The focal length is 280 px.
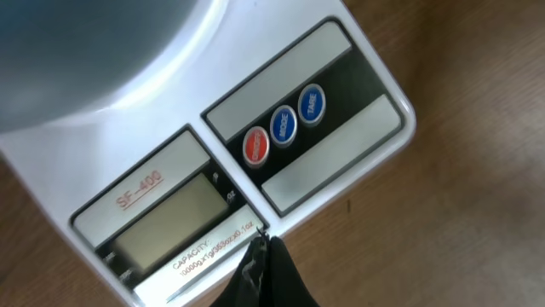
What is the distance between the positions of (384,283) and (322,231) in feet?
0.129

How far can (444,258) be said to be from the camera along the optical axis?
0.132 meters

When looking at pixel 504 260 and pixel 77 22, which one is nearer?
pixel 77 22

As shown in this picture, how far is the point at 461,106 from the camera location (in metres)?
0.130

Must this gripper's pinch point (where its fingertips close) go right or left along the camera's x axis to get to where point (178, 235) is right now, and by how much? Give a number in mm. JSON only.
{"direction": "left", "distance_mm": 40}

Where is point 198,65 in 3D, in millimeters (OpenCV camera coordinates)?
(-30, -36, 112)

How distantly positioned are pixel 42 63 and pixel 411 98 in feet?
0.499

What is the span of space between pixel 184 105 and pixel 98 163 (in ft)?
0.146

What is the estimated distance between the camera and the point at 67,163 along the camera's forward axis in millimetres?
116

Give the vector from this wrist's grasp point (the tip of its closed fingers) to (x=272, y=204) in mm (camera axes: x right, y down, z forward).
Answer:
(0, -12, 24)

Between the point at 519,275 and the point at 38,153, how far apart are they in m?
0.225

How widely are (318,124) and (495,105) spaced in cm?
8.7

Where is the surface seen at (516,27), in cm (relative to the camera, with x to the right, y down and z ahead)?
(11.4, -5.9, 12.8)

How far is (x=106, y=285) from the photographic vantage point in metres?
0.141

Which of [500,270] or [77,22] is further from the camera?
[500,270]

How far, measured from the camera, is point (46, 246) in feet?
0.464

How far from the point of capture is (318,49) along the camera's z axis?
11.2 centimetres

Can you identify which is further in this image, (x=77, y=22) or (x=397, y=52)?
(x=397, y=52)

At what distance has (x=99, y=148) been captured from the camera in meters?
0.115

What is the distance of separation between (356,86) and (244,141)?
51 mm

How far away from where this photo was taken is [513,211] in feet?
0.426

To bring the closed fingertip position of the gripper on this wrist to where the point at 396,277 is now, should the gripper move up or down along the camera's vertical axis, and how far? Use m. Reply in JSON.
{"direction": "down", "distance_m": 0.026}

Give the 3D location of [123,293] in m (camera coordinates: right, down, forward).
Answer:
(-0.067, 0.063, 0.123)

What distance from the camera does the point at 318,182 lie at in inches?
4.67

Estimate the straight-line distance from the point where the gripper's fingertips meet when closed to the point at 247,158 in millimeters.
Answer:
40
